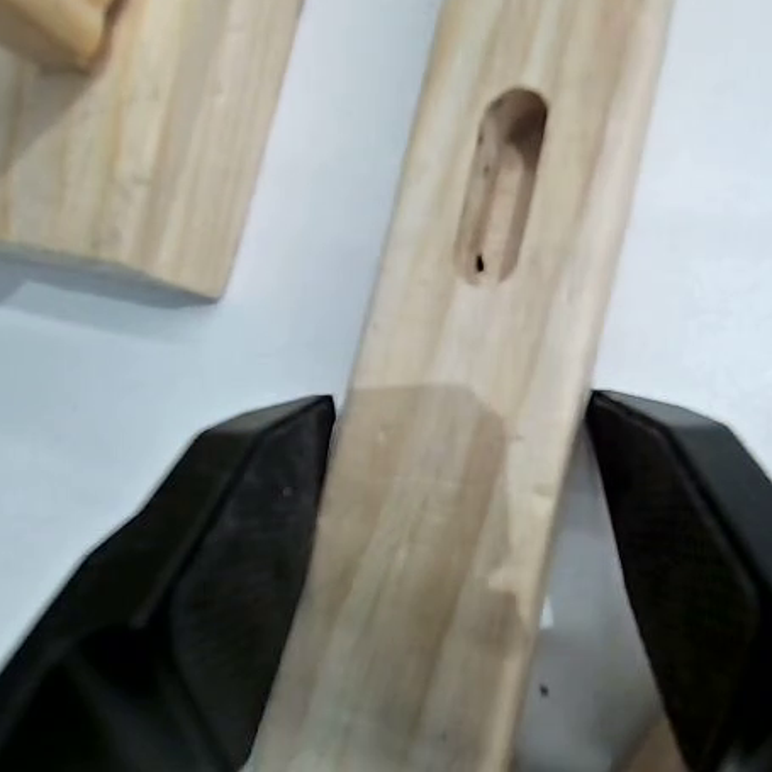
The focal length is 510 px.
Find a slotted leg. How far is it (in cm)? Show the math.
Position in the image: (486, 348)
Endpoints: (361, 339), (587, 392)
Span in the image = √((587 - 361)² + (392 - 339)²) = 232 px
Actual span ≈ 4.0 cm
Depth = focal length × actual span / span in the image = 510 × 4.0 / 232 = 8.8 cm
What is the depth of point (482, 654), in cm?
8.1
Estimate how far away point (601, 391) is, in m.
0.094
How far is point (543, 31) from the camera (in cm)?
8.8
